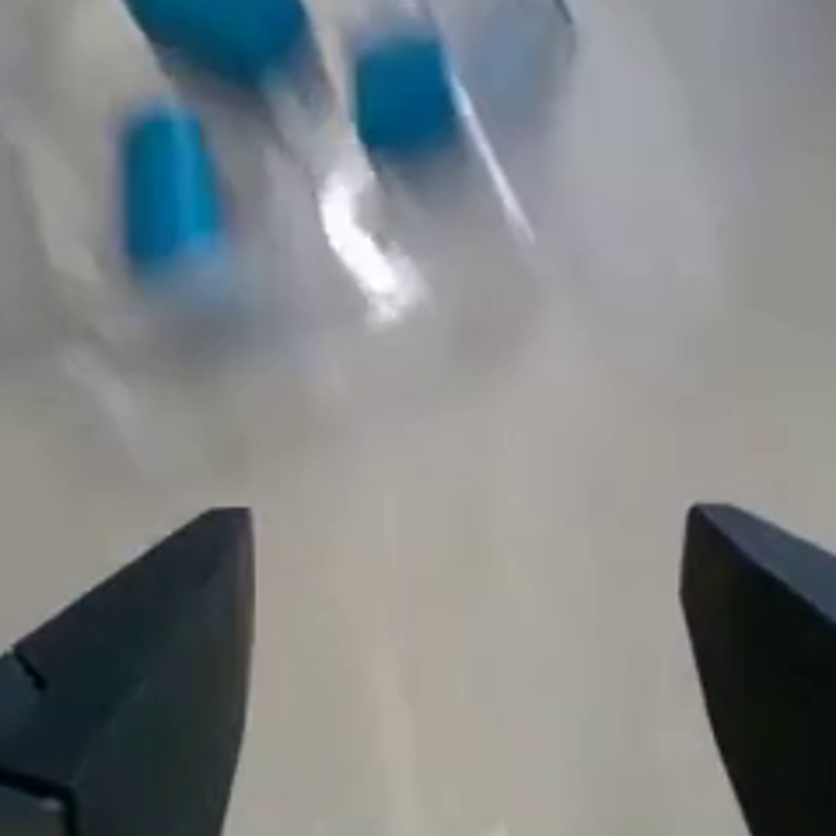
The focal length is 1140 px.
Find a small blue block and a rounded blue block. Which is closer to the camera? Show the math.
Small blue block: at (211, 1), depth ≈ 36.2 cm
Rounded blue block: at (173, 201), depth ≈ 32.7 cm
Comparison: 32.7 < 36.2
Answer: rounded blue block
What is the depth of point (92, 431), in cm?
34.0
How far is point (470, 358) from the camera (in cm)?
32.5
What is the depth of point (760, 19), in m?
0.357
